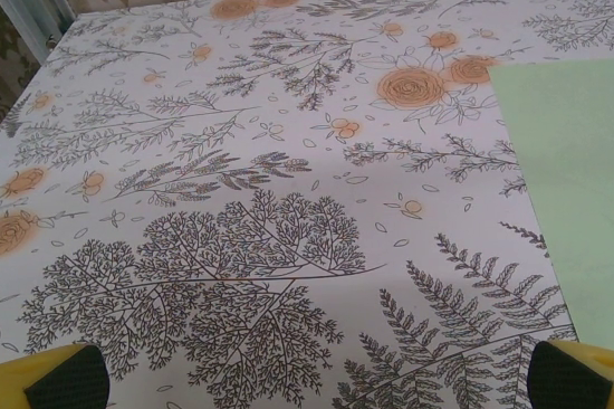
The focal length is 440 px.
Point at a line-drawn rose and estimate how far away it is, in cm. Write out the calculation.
Position in the image: (406, 88)
Edges: (377, 88), (443, 88)
Span in the image = 443 - 377 = 66 px
Real span ~ 3.9 cm
Depth = focal length * real span / span in the image = 440 * 3.9 / 66 = 26.0 cm
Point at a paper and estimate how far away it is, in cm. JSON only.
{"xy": [583, 120], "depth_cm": 22.9}
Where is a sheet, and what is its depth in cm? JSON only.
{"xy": [257, 195], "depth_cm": 22.4}
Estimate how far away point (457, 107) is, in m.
0.248
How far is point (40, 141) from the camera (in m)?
0.280
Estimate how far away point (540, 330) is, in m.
0.162
